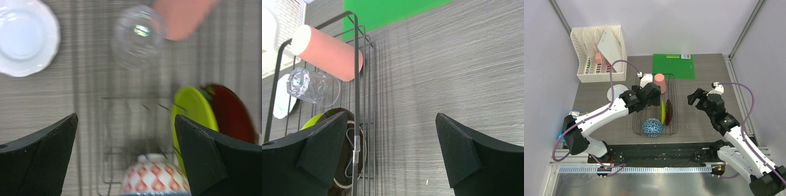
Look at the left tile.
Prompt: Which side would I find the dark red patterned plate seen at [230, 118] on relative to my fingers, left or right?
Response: Right.

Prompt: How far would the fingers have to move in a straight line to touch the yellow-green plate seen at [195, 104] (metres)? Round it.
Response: 0.13 m.

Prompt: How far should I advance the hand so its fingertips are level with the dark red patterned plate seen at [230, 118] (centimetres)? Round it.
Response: 3 cm.

